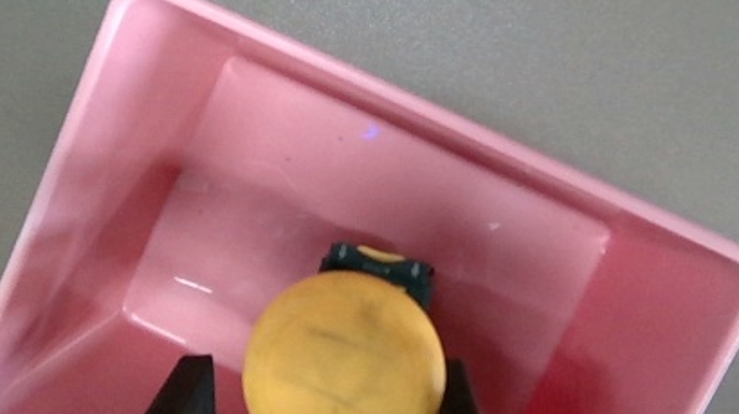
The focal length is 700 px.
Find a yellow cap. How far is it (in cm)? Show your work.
Position in the image: (341, 378)
Edge pixels: (243, 368), (443, 383)
Size in pixels = sqrt((443 - 243)**2 + (383 - 368)**2) = 201 px
Real size ~ 4.1 cm
Depth = focal length * real size / size in pixels = 700 * 4.1 / 201 = 14.3 cm
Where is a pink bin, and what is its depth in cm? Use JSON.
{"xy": [89, 170], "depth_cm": 15.3}
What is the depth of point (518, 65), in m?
0.206
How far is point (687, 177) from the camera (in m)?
0.207
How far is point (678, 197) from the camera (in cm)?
20.8
